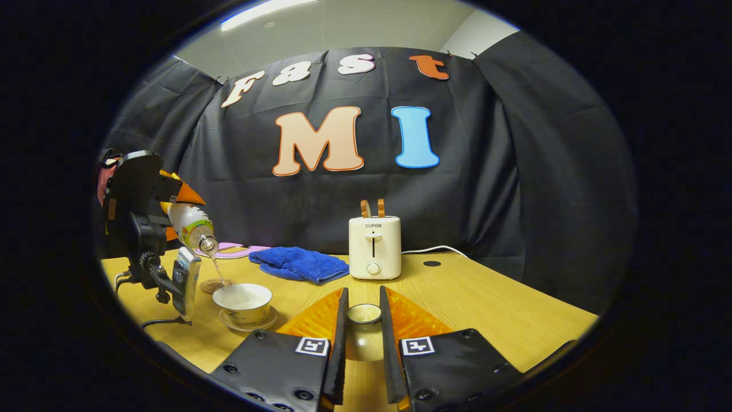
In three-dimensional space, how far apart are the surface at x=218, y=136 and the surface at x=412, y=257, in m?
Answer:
about 1.272 m
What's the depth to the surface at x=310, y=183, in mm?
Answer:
about 716 mm
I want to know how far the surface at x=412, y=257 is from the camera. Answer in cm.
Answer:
about 63.9 cm
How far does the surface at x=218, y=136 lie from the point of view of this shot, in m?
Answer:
about 0.743 m
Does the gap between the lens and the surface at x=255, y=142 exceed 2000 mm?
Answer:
no
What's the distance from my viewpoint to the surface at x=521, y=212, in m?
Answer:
about 0.570 m
